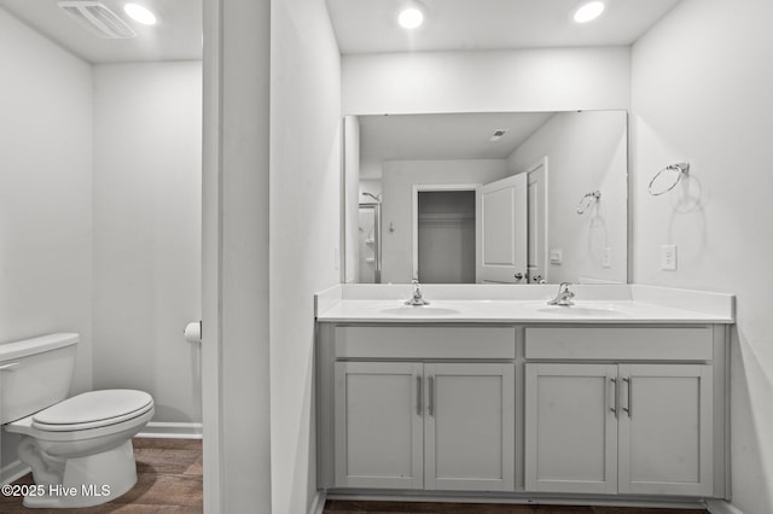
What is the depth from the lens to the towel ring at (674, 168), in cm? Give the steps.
Opposite edges: (649, 193), (687, 162)
Actual size across the view ≈ 24.0 cm
Apparent size = √((687 - 649)² + (193 - 162)²) = 49 px
Focal length ≈ 400 px
Distance from the camera = focal length · actual size / apparent size = 400 · 24.0 / 49 = 195.9 cm
